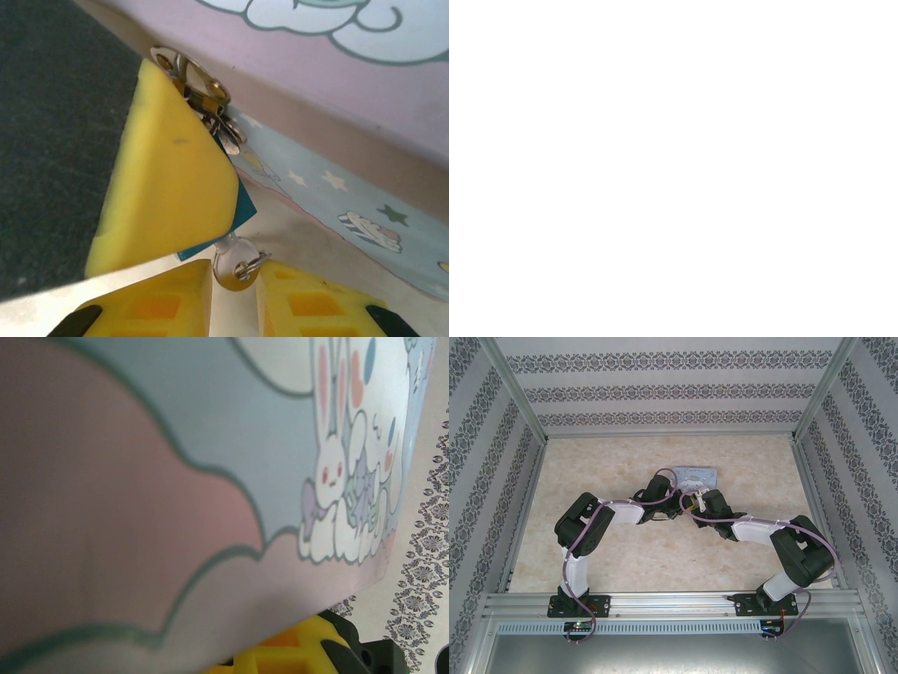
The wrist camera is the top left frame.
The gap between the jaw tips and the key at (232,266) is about 0.3 cm.
